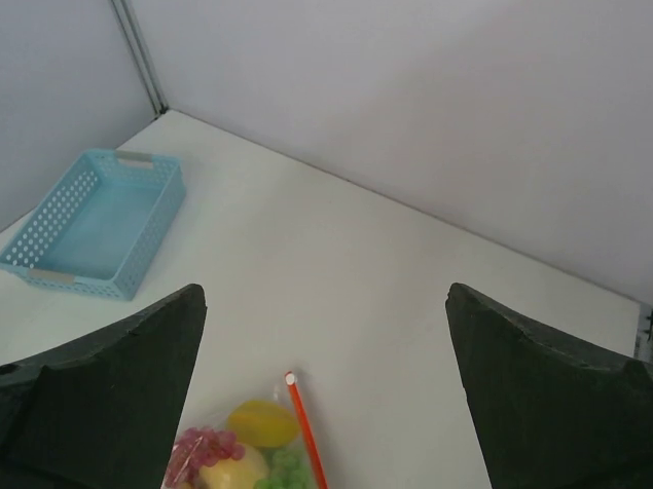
> Can you tell me whether the spot at column 524, row 448 or the spot at column 492, row 42 is closer to the camera?
the spot at column 524, row 448
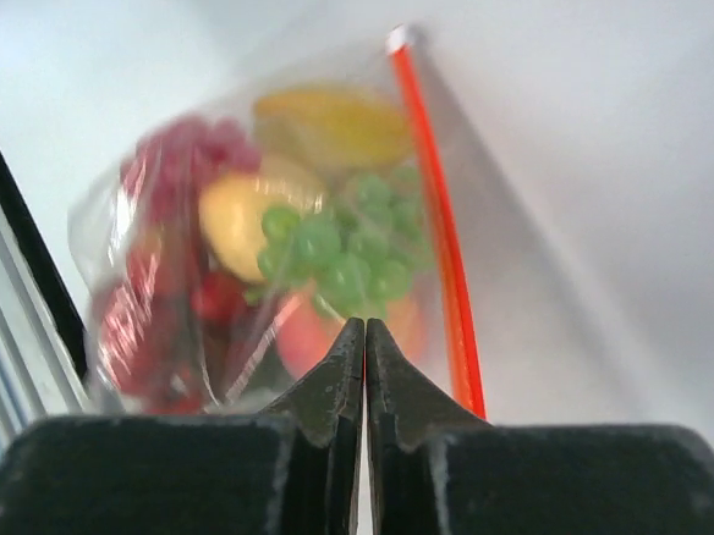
> Can you tell me whether the spot at column 104, row 109 or the spot at column 421, row 220 is closer to the camera?
the spot at column 421, row 220
